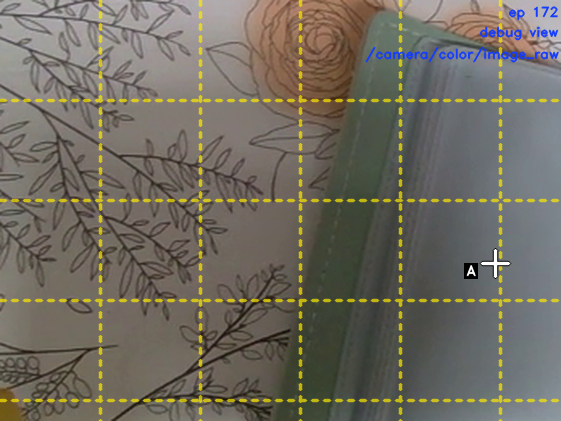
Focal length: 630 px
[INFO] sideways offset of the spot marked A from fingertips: right: 1.5 inches
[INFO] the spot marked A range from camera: 5.6 inches
